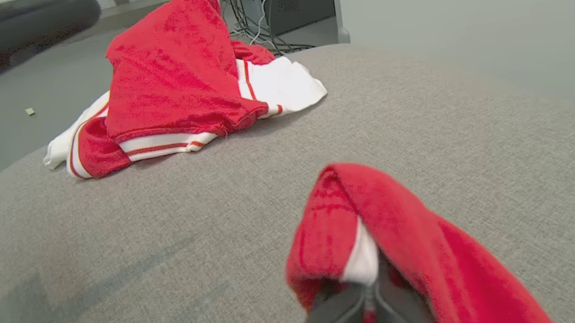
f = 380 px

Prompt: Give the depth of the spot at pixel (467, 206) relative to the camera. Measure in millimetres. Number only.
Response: 207

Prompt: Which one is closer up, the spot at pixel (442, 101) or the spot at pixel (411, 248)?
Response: spot at pixel (411, 248)

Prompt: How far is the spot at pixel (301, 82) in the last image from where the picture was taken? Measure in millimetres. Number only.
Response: 372

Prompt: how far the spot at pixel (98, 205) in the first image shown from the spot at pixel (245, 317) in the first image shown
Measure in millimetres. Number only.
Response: 170

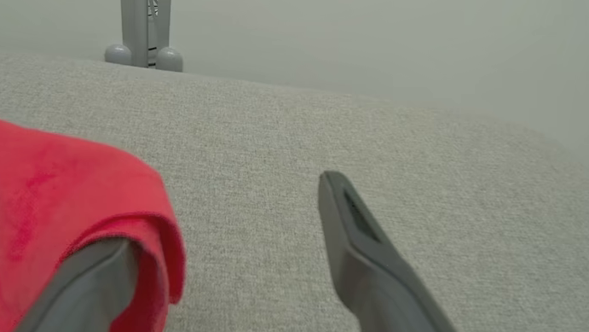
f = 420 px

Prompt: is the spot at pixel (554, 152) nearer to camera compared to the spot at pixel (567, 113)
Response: yes

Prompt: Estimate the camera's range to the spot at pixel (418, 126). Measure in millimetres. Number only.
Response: 335

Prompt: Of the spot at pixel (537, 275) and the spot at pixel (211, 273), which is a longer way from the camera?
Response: spot at pixel (537, 275)

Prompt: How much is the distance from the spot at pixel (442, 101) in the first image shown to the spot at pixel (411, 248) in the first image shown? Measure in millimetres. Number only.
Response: 286

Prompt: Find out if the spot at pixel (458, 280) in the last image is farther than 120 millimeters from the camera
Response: yes

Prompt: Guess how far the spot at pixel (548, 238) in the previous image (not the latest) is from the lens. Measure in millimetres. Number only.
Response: 174

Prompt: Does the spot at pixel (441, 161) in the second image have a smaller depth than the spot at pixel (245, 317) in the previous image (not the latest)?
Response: no

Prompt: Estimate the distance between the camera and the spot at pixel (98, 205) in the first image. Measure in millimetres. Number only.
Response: 304

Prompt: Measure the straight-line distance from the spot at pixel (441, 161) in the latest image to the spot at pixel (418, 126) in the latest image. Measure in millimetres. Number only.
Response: 45

